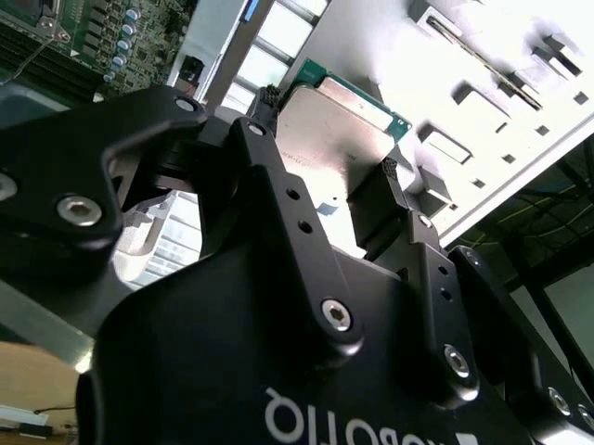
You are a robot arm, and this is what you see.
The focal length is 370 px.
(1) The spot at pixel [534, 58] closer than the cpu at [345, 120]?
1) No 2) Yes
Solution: 1
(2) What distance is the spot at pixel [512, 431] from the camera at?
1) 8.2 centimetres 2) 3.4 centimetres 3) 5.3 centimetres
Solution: 1
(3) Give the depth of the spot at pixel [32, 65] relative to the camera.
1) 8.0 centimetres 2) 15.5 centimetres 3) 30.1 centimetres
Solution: 3
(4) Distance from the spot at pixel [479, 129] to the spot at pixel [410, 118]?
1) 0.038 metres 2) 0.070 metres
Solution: 2
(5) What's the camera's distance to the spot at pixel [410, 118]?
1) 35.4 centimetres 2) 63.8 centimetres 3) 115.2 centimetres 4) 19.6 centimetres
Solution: 1
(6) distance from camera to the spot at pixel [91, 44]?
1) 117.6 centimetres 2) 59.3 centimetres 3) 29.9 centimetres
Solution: 3
